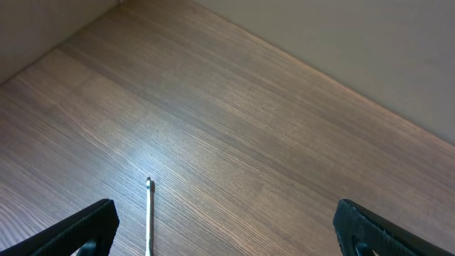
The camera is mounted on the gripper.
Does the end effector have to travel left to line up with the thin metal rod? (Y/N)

Y

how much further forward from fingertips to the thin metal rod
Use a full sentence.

The approach depth from the fingertips to the thin metal rod is about 20.9 cm.

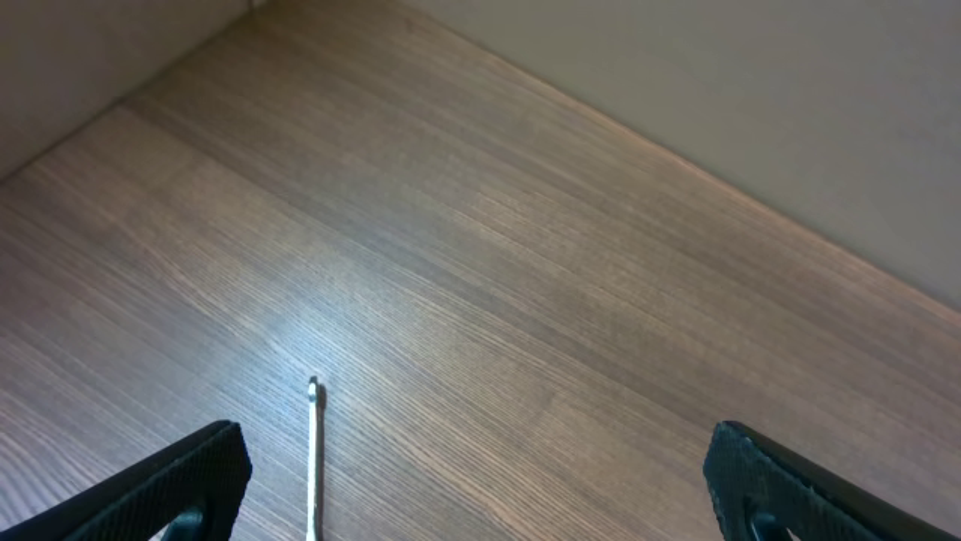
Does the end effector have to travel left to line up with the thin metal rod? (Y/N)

Y

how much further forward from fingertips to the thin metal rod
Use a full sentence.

The approach depth from the fingertips to the thin metal rod is about 20.5 cm.

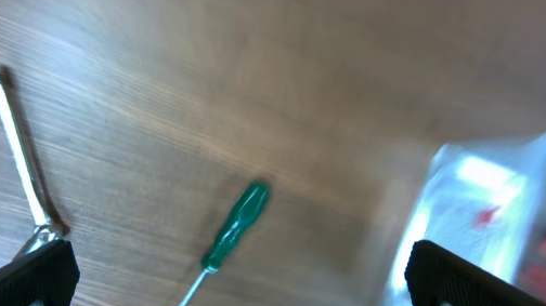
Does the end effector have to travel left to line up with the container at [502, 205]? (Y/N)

N

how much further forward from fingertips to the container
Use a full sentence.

The approach depth from the fingertips to the container is about 17.1 cm.

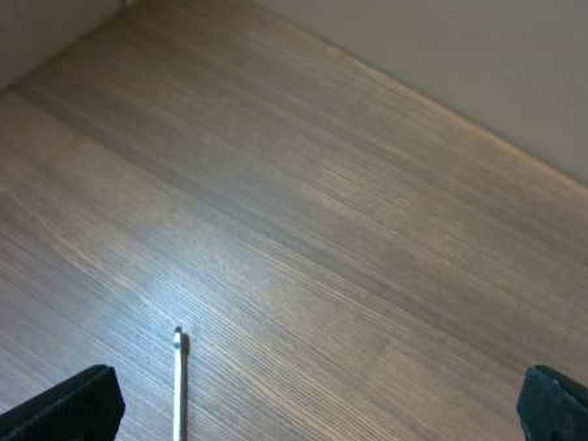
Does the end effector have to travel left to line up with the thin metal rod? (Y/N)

Y

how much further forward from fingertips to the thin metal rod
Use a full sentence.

The approach depth from the fingertips to the thin metal rod is about 20.6 cm.

